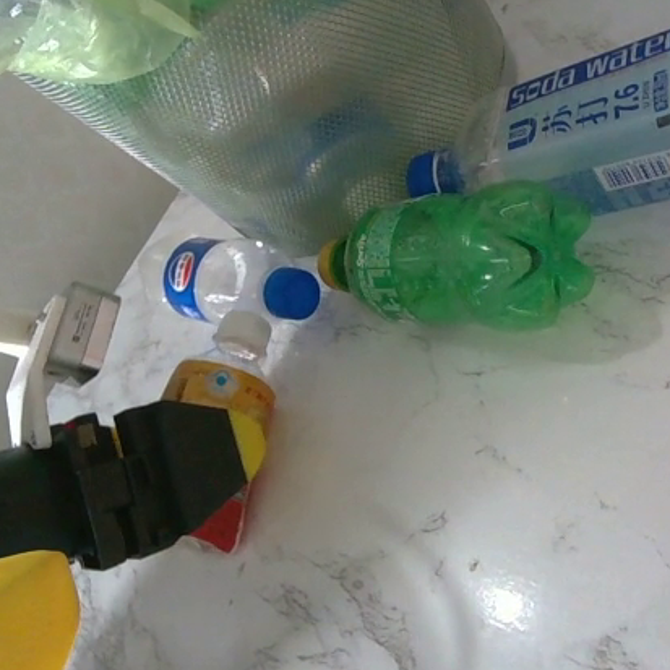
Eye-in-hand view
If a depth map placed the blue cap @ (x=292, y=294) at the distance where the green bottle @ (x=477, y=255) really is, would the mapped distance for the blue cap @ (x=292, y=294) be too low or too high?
too low
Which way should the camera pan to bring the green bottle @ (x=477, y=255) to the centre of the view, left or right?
right
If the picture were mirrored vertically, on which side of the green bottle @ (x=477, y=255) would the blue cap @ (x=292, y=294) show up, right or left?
left
